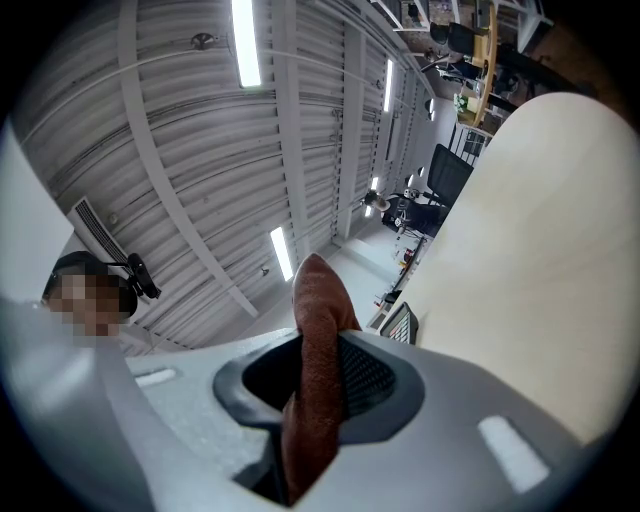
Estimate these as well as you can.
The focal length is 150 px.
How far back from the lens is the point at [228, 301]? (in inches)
111 in
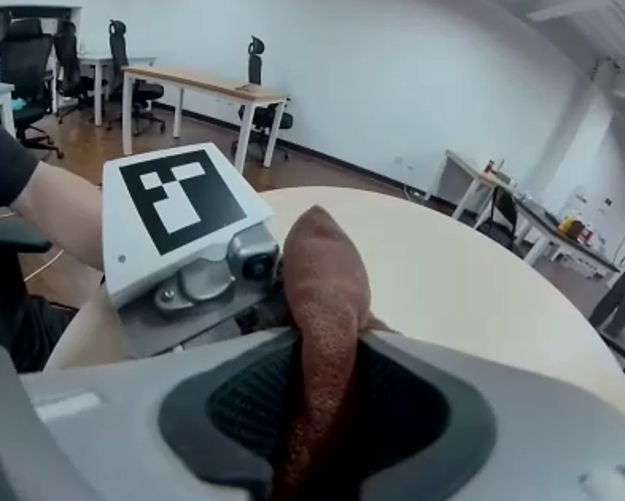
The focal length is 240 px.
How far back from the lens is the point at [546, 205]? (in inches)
98 in
